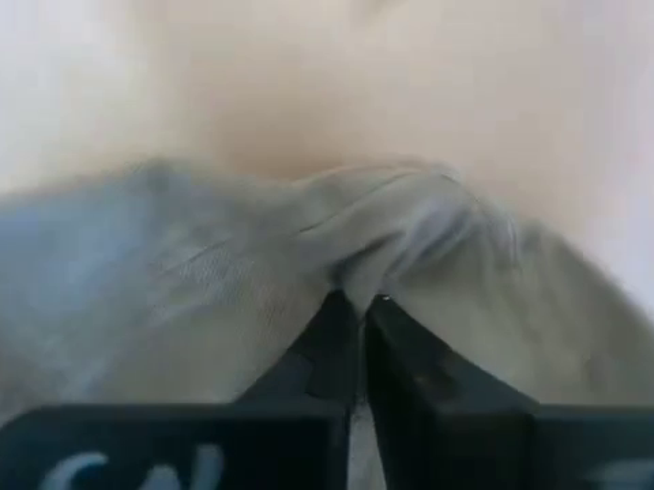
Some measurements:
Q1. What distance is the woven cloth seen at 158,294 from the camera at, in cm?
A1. 10.1

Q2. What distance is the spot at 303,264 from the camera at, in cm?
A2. 10.1

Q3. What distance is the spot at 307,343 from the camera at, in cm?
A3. 7.6

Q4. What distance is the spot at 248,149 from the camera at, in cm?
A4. 8.2

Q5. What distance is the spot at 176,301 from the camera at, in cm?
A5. 10.3

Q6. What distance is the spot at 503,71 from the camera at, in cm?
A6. 8.8

